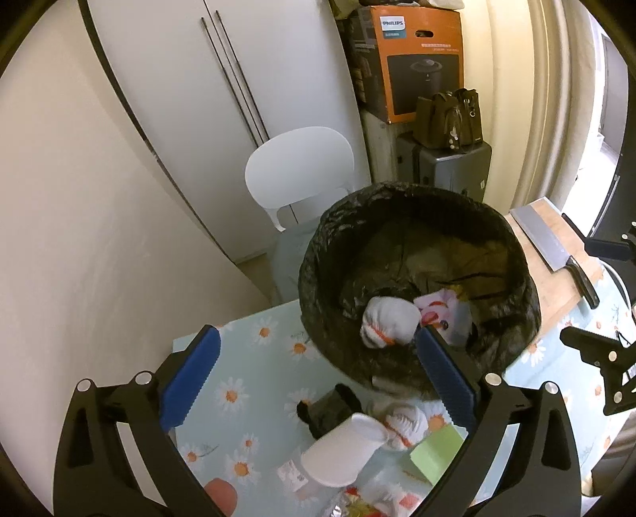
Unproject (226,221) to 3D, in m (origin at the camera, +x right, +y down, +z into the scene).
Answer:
(-0.515, -0.214, 1.320)

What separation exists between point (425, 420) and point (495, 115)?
1072 mm

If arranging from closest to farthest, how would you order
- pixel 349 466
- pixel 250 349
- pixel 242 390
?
pixel 349 466
pixel 242 390
pixel 250 349

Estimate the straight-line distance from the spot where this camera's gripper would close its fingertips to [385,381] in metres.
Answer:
0.083

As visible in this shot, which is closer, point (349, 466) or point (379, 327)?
point (349, 466)

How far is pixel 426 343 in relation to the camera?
0.317 feet

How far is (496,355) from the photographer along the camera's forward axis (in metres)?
0.134

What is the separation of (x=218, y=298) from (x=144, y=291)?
13.99 inches

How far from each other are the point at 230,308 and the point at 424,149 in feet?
3.156

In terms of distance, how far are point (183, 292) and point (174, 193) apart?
0.666 meters

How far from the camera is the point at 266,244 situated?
1534 mm

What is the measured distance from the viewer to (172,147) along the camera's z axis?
3.035ft

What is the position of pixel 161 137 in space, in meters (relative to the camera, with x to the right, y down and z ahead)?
(-0.725, -0.564, 0.869)

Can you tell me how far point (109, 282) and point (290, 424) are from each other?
43.1 cm

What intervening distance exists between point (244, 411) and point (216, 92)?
1.128 metres

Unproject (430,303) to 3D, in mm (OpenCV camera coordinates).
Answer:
(161, 63, 320)

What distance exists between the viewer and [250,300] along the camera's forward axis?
1091mm

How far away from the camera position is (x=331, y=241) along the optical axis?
0.955ft

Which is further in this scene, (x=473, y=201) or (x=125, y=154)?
(x=125, y=154)

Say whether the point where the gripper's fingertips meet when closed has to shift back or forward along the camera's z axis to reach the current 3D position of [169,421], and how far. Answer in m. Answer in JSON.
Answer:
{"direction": "back", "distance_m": 0.076}

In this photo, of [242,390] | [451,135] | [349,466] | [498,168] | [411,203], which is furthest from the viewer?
[498,168]

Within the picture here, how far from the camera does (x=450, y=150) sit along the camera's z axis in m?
0.774

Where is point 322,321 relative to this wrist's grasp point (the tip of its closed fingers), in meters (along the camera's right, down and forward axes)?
(0.004, 0.020, 0.078)

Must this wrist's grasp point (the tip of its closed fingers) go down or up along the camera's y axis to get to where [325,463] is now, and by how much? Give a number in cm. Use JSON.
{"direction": "down", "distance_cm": 20.1}

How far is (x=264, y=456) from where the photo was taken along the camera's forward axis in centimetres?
27.8

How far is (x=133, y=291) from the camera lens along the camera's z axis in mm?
424

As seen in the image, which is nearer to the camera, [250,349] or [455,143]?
[250,349]
